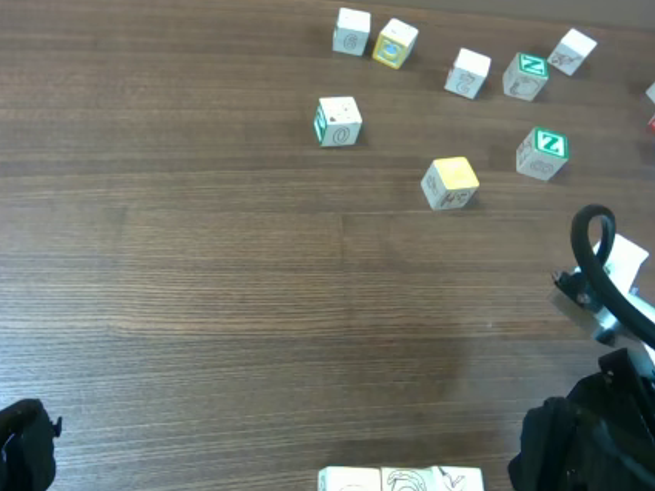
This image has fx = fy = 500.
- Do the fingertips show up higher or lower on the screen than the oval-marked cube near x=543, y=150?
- Lower
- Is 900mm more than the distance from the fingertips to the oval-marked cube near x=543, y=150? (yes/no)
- Yes
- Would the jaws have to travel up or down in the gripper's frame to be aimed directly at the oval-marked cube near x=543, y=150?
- Down
